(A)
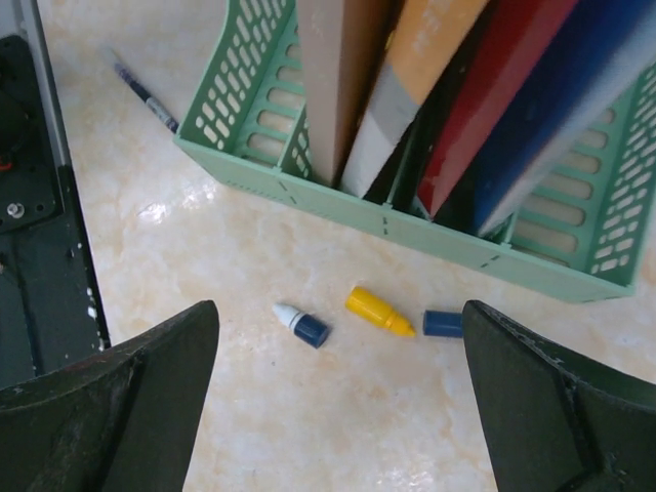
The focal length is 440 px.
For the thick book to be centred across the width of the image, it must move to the left.
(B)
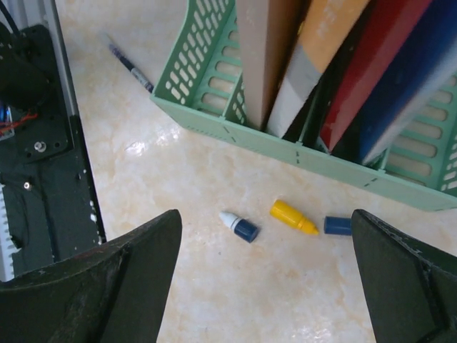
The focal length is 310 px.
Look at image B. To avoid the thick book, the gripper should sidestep left.
